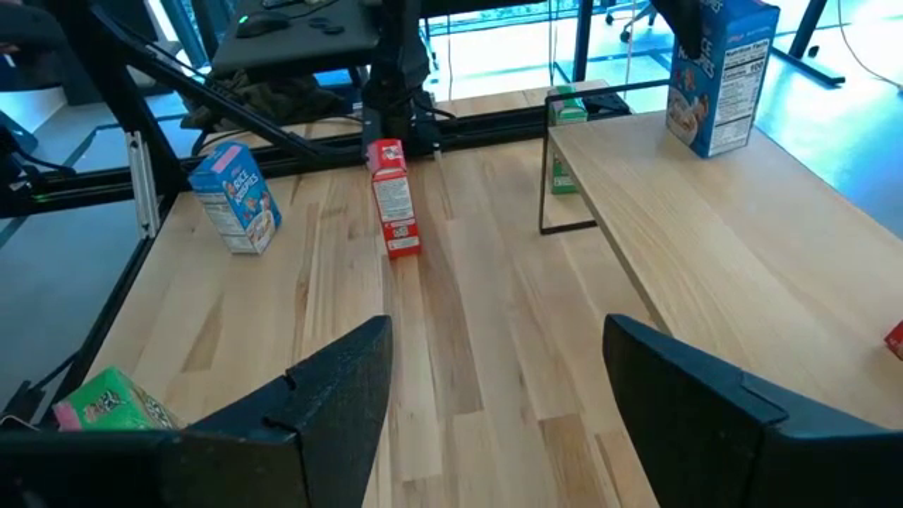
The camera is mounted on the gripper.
Which direction, right or left, would you tug the blue box @ (716, 79) to get it nearer the middle of the image?

left

After a horizontal flip of this frame, like a selfie preview, where would the green cereal box @ (107, 407) appear: left or right?

right

Drag the blue box @ (716, 79) horizontally toward the nearest side edge of the frame. Which of its sides is at the front, left or right?

right

